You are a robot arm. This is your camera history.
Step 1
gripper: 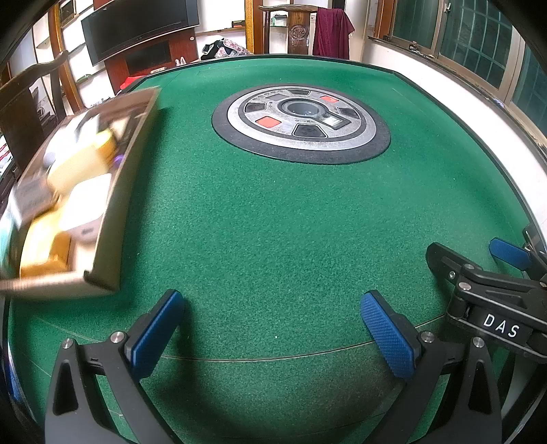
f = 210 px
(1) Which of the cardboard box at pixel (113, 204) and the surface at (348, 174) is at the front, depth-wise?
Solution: The cardboard box at pixel (113, 204).
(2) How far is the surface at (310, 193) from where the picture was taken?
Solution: Approx. 5.8in.
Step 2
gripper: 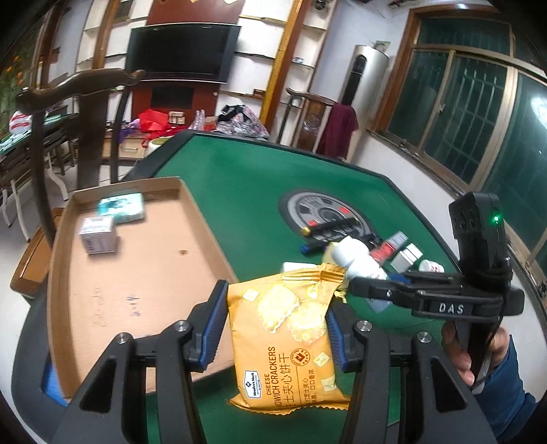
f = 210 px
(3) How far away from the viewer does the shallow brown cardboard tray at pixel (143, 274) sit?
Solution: Approx. 8.4in.
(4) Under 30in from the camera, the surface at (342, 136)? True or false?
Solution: False.
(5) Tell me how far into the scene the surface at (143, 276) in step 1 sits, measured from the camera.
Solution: Approx. 4.5in.
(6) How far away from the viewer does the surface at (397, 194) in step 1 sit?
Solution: Approx. 6.0in.
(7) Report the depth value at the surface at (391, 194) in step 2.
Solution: Approx. 28.3in.
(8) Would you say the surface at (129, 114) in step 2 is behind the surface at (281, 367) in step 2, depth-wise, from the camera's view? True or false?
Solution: True.
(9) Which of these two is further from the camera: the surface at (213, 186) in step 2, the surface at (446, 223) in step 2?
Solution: The surface at (446, 223) in step 2.
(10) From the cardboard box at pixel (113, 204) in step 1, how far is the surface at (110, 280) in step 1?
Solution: Approx. 2.1in.
